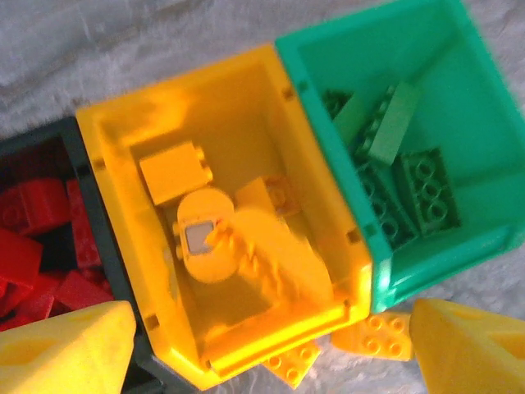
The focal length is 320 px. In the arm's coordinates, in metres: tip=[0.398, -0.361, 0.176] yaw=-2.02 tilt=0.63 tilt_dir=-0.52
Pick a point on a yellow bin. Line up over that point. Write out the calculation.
Yellow bin: at (246, 82)
Spot straight below the gripper: (262, 283)
Gap right in the image ≈ -0.011 m
Gap up in the image ≈ 0.124 m
Image right, in the arm's axes = (cos(yaw), sin(yaw)) = (cos(-2.02), sin(-2.02)) = (-0.434, -0.901)
Image up, in the arm's axes = (-sin(yaw), cos(yaw)) = (0.901, -0.434)
Move = gap right * image right + gap up * image up = -0.011 * (-0.434, -0.901) + 0.124 * (0.901, -0.434) = (0.116, -0.044) m
Target = tip + move = (0.398, -0.361) + (0.116, -0.044) = (0.514, -0.405) m
Length of the move = sqrt(0.116^2 + (-0.044)^2) = 0.124 m
Lined up to begin with (within 0.02 m)? 0.124 >= 0.02, so no
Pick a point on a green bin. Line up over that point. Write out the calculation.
Green bin: at (484, 98)
Spot straight below the gripper: (262, 283)
Gap right in the image ≈ 0.138 m
Gap up in the image ≈ 0.114 m
Image right, in the arm's axes = (cos(yaw), sin(yaw)) = (cos(-2.02), sin(-2.02)) = (-0.434, -0.901)
Image up, in the arm's axes = (-sin(yaw), cos(yaw)) = (0.901, -0.434)
Move = gap right * image right + gap up * image up = 0.138 * (-0.434, -0.901) + 0.114 * (0.901, -0.434) = (0.043, -0.174) m
Target = tip + move = (0.398, -0.361) + (0.043, -0.174) = (0.441, -0.535) m
Length of the move = sqrt(0.043^2 + (-0.174)^2) = 0.179 m
Lined up to begin with (within 0.02 m)? 0.179 >= 0.02, so no
